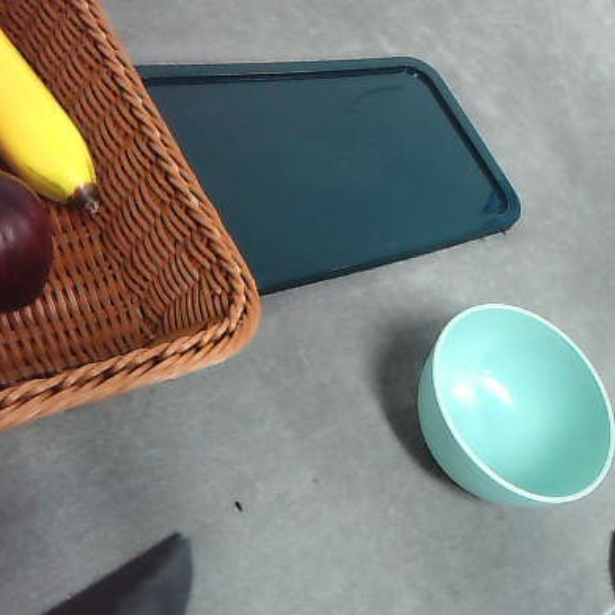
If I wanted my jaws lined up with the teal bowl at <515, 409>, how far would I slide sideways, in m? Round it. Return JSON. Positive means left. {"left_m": -0.07}
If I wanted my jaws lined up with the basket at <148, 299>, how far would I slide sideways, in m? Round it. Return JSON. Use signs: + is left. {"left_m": 0.13}
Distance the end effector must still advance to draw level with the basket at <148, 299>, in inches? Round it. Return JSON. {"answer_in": 10}
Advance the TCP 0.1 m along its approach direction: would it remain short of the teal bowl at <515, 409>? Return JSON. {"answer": true}
